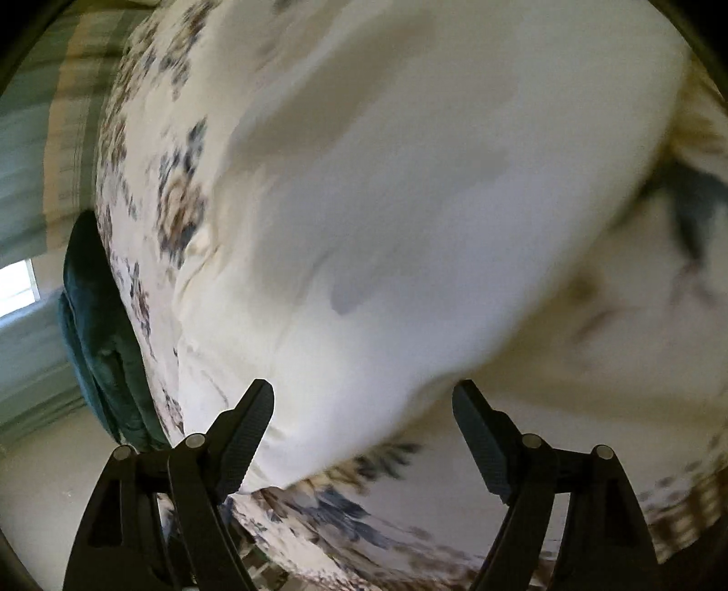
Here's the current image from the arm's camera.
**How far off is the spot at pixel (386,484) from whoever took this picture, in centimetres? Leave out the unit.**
19.4

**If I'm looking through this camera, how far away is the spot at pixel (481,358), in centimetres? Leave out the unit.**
12.4

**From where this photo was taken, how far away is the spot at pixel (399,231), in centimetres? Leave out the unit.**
12.7

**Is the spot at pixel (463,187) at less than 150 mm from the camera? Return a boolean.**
True

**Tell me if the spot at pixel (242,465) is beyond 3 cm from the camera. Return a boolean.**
True

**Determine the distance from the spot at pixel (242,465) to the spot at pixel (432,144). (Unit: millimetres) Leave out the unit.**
145

